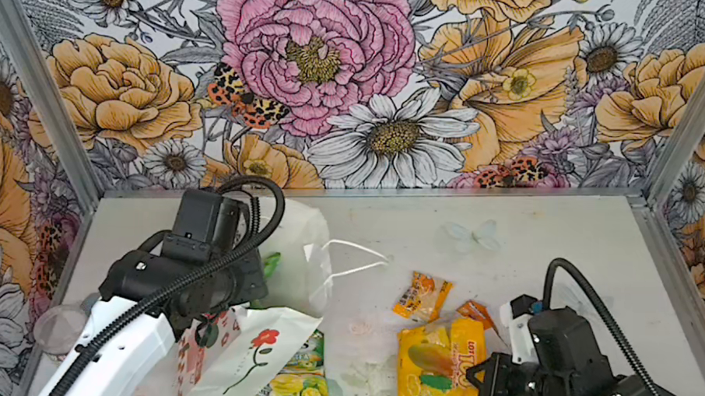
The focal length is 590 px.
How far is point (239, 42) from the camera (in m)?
1.005
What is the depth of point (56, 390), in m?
0.447
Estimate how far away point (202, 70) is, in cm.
104.2
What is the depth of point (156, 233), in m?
0.593
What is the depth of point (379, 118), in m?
1.126
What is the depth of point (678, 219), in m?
1.215
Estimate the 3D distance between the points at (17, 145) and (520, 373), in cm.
87.5
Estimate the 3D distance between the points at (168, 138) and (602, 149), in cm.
87.0
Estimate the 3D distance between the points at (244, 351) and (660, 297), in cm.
76.7
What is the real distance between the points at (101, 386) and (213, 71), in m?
0.716
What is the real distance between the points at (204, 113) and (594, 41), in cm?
70.9
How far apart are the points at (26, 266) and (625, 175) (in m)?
1.184
